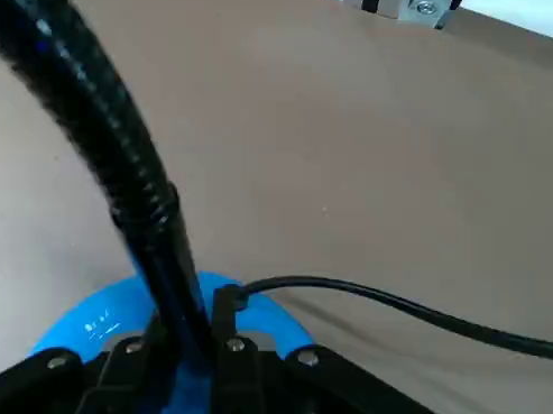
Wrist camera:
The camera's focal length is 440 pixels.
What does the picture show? It shows a black ribbed tube, black screwed-together parts and a black cable in front of a bright blue rounded object on a plain beige-grey surface.
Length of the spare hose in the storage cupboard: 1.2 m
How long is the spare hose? 1.2 m
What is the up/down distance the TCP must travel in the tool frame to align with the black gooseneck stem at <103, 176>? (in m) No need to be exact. Up 0.06 m.
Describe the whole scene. A thick black ribbed tube comes down from the upper left toward black parts with metal screws at the bottom. Behind them is a shiny, rounded bright blue object, and a thin black cable runs off to the right. The background is a plain beige-grey surface, with a small metallic part and a bright white area at the top right.
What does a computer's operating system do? It manages the computer's hardware and lets other programs run.
